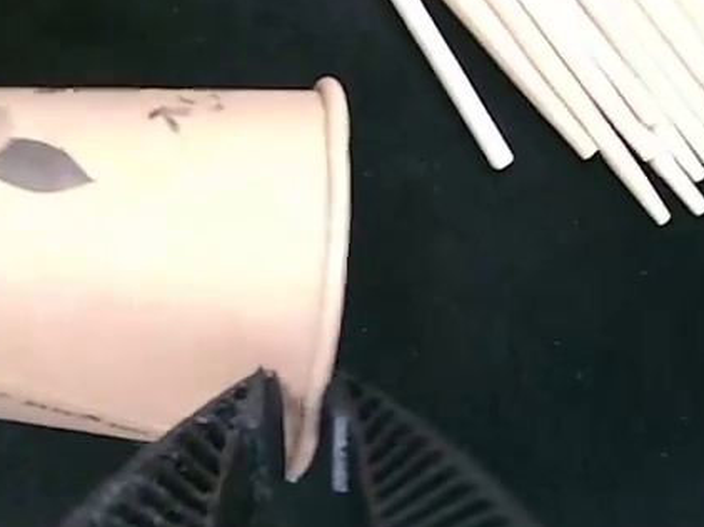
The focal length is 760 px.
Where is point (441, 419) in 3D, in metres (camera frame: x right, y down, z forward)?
(0.023, 0.040, 0.195)

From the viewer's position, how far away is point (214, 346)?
131 millimetres

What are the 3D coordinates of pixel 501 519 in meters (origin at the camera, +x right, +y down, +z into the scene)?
(0.019, 0.033, 0.096)

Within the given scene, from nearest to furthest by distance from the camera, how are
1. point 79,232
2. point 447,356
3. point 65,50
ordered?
point 79,232, point 65,50, point 447,356

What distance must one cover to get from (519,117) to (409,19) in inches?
1.47

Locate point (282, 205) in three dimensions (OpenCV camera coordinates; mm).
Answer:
(-12, -10, 131)

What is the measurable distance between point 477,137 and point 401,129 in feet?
0.07

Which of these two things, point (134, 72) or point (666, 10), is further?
point (666, 10)

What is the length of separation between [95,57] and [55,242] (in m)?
0.06

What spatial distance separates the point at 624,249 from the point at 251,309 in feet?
0.39

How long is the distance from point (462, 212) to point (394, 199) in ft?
0.06

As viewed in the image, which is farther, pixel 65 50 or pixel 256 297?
pixel 65 50

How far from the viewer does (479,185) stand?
193mm

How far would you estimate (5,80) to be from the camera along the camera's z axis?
0.16 metres

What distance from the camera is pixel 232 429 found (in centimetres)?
11.5

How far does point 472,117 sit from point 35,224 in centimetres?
10.7

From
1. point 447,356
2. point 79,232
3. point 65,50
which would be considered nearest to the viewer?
point 79,232

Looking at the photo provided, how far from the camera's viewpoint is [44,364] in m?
0.13

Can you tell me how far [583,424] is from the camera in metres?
0.21

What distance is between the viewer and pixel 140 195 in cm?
12.9

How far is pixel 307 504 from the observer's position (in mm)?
187

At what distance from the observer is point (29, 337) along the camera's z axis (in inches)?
5.19

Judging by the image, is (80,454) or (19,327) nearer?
(19,327)
